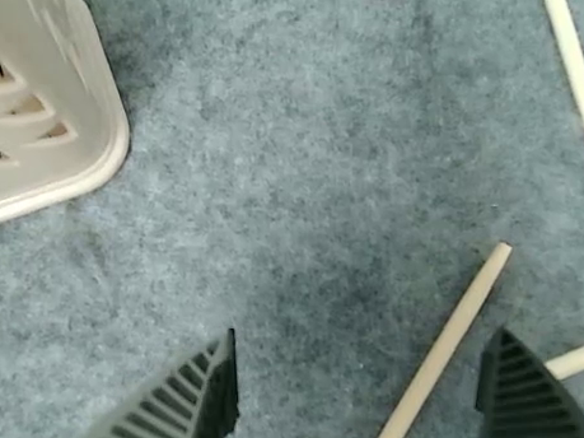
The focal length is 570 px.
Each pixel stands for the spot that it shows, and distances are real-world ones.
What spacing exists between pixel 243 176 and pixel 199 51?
0.040 meters

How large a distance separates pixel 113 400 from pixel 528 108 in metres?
0.143

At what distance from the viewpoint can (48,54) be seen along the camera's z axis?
0.119m

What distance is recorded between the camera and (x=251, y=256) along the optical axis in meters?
0.162

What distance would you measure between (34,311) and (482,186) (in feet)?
0.429

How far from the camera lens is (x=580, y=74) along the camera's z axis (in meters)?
0.167

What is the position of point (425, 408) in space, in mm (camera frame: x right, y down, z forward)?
(36, 51, 154)

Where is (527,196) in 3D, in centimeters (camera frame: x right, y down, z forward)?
(6.7, -0.6, 16.3)

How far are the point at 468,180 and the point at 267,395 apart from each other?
0.271 ft

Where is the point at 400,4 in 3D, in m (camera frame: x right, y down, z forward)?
(0.032, -0.063, 0.173)

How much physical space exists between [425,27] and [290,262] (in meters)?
0.080

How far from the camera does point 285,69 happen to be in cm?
17.1

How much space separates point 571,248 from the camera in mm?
160

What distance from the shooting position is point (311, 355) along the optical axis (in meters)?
0.157

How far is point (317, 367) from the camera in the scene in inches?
6.16

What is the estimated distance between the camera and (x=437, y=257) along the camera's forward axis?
6.33 inches

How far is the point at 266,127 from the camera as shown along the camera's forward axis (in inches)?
6.60

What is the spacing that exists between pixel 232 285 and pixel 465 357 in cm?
6.7
